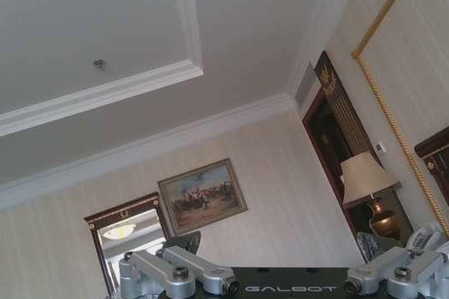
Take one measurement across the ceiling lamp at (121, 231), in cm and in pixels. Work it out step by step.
Actual size ≈ 31.1 cm
Edges: (104, 237), (135, 227)
Size in pixels = sqrt((135 - 104)^2 + (237 - 227)^2) = 33 px
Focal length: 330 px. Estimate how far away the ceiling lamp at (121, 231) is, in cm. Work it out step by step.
Depth = focal length * actual size / size in pixels = 330 * 31.1 / 33 = 311.0 cm
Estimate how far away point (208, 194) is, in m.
3.575
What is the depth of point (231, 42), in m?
2.606
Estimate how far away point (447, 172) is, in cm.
183.4
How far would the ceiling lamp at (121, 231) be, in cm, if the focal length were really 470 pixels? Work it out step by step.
Depth = focal length * actual size / size in pixels = 470 * 31.1 / 33 = 442.9 cm
